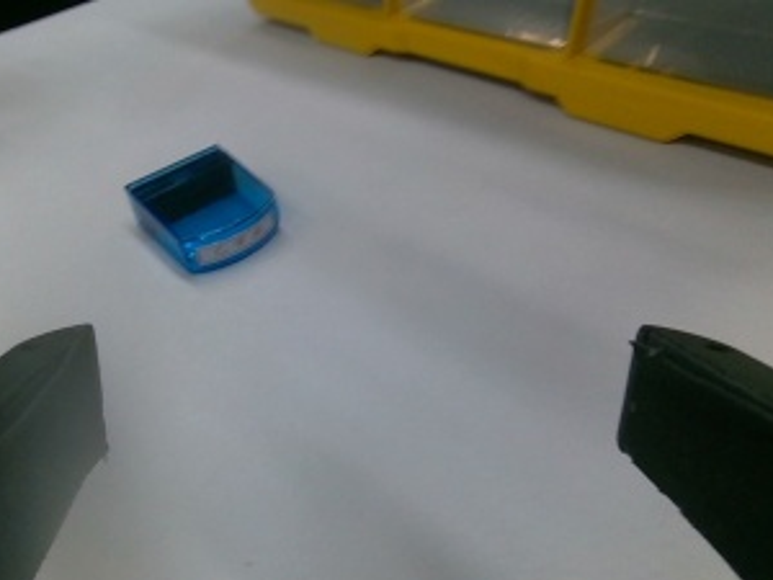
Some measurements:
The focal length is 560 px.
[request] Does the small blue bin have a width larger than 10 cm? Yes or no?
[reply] no
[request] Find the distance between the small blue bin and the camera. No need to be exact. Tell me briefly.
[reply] Roughly 26 cm.
